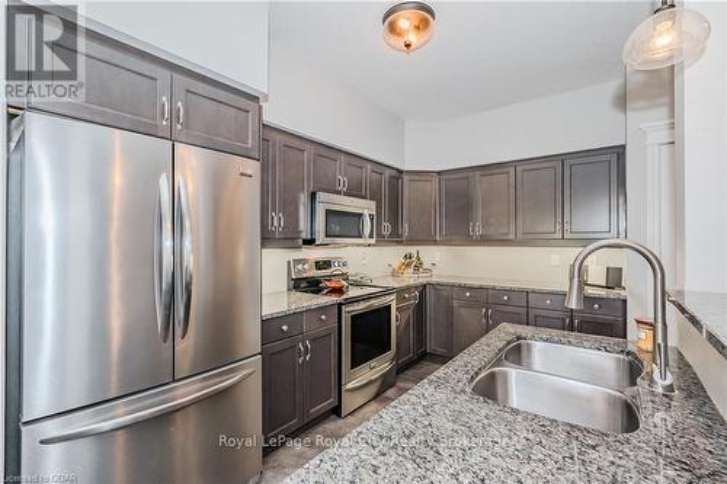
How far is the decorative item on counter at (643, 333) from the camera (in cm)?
137.5
